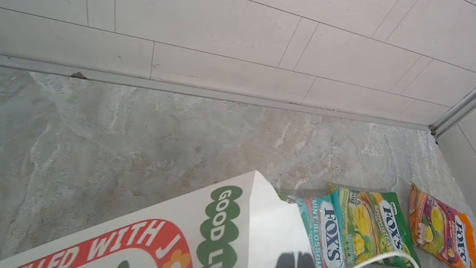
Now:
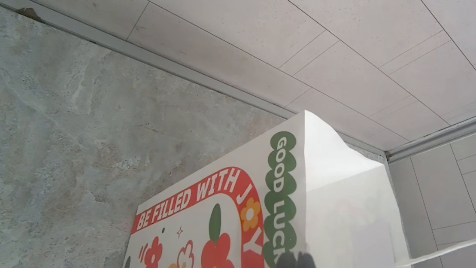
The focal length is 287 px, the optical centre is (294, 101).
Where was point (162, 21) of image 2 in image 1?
[169, 54]
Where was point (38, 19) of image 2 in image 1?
[83, 78]
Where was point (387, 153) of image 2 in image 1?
[432, 127]
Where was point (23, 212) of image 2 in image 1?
[82, 207]
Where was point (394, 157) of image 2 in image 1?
[440, 129]
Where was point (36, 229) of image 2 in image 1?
[92, 218]
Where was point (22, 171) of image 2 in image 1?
[80, 180]
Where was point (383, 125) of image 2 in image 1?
[411, 97]
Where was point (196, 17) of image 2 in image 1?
[193, 42]
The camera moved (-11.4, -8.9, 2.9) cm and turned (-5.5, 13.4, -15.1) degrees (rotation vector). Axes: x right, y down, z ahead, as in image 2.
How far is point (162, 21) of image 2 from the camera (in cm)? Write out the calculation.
Match in image 1: (169, 54)
Lens distortion: small
With the camera's turn undone = (169, 54) rotated by (5.5, -13.4, 15.1) degrees = (99, -30)
Shift in x = 99 − 162 = -63 px
Pixels from centre = 99 − 294 = -195 px
Depth = (focal length × move right − pixels from centre × move ahead) ÷ shift = (287 × (-11.4) − (-195) × 2.9) ÷ (-63) = (-3271.8 − (-565.5)) ÷ (-63) = -2706.3 ÷ (-63) = 43.0 cm
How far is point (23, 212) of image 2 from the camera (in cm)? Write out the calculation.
Match in image 1: (82, 207)
Lens distortion: small, but non-square pixels can throw off triangulation
Estimated depth ≈ 27.5 cm
